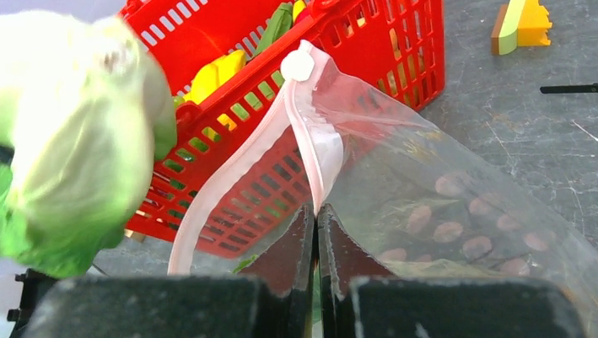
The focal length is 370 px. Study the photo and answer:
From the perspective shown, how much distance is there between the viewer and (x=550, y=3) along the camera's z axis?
486 millimetres

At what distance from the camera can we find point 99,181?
7.13 inches

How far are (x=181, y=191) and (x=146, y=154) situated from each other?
199 millimetres

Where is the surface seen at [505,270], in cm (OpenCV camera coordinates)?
(18.0, 8.8, 30.5)

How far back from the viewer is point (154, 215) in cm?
37.2

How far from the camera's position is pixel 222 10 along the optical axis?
0.56 m

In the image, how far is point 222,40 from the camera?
0.58m

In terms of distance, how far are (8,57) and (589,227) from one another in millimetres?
443

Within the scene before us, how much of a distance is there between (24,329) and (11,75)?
0.39 m

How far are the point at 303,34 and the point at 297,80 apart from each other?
141 mm

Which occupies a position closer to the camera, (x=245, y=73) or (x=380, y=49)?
(x=245, y=73)

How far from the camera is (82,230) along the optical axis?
20.9 cm

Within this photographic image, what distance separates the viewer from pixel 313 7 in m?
0.29

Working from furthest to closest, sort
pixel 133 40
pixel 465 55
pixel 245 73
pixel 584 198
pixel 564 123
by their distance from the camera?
pixel 465 55 → pixel 564 123 → pixel 584 198 → pixel 245 73 → pixel 133 40

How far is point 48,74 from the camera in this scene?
0.15 meters

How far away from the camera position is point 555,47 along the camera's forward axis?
446 mm

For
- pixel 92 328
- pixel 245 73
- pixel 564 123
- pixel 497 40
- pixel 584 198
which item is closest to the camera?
pixel 92 328

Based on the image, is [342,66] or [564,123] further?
[564,123]

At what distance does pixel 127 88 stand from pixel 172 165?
0.20 meters

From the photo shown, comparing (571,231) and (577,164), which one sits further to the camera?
(577,164)

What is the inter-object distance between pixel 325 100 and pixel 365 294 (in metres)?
0.16

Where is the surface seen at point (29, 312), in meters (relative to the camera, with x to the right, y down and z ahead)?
(-0.296, 0.158, 0.415)

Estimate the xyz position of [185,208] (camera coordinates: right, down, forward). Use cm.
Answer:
(-11.8, 4.1, 38.8)
